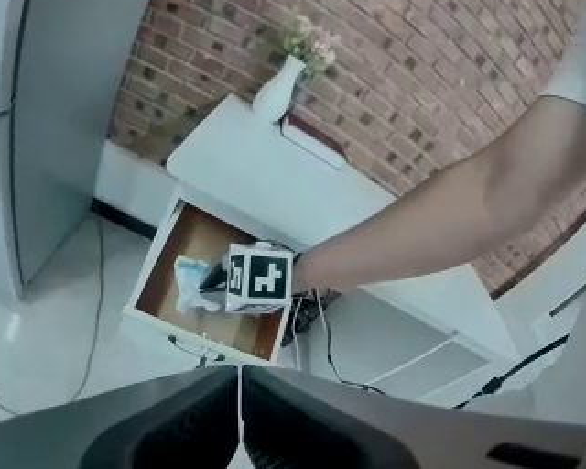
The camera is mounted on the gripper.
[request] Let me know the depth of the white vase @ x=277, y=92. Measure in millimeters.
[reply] Approximately 851 millimeters.
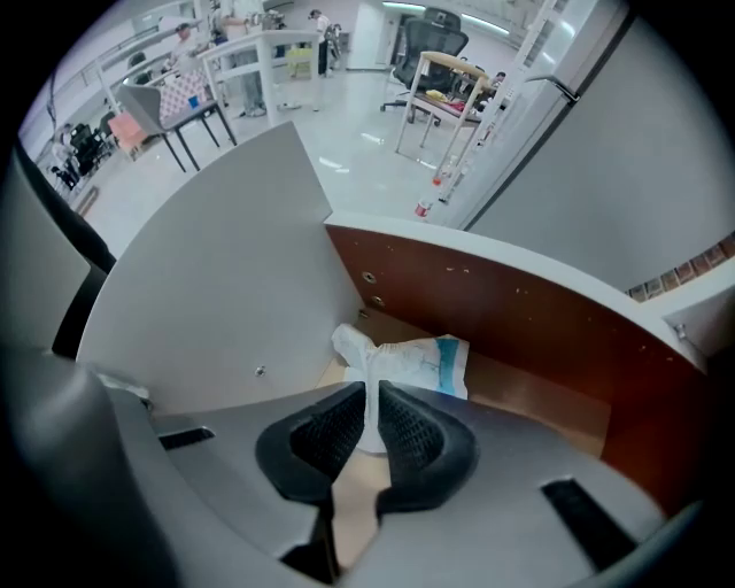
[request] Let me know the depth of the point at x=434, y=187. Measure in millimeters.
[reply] Approximately 1143 millimeters.
